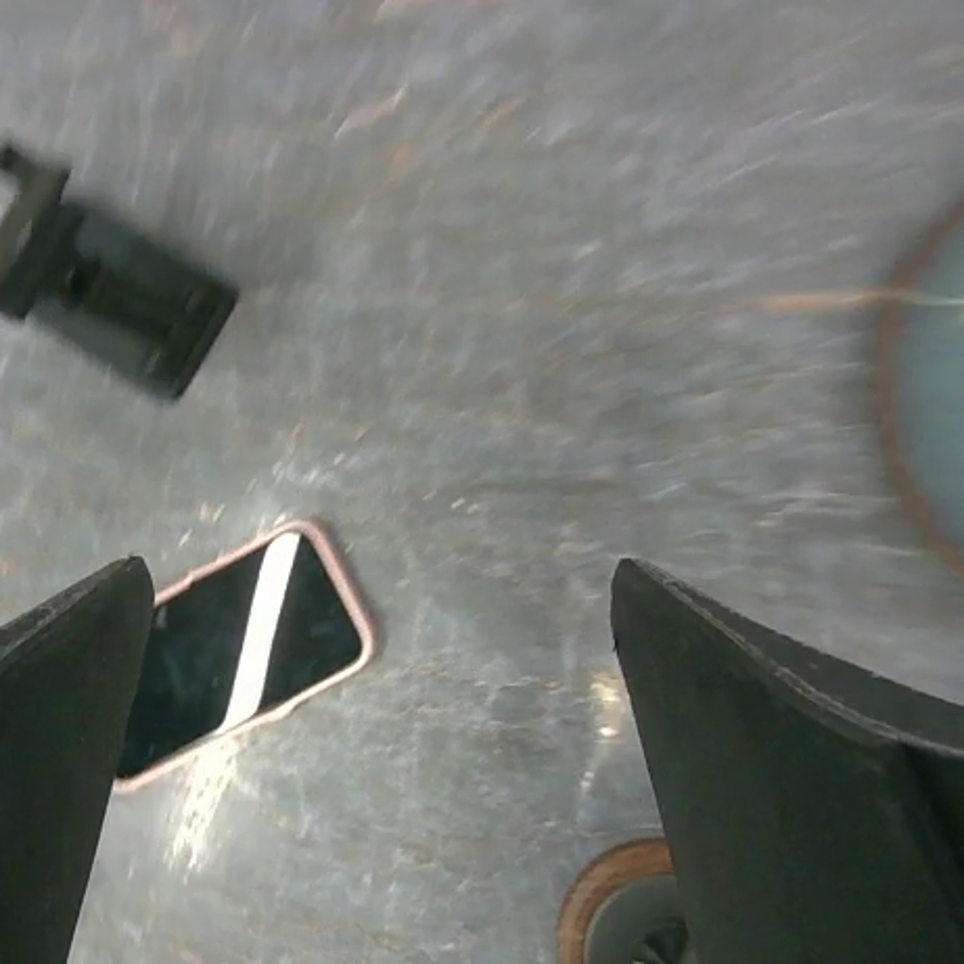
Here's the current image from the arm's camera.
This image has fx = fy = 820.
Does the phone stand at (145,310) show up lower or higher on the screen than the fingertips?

higher

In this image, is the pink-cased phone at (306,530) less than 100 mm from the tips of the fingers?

no

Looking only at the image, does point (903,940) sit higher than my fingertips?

no

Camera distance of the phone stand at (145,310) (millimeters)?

approx. 360 mm

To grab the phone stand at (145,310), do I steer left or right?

left

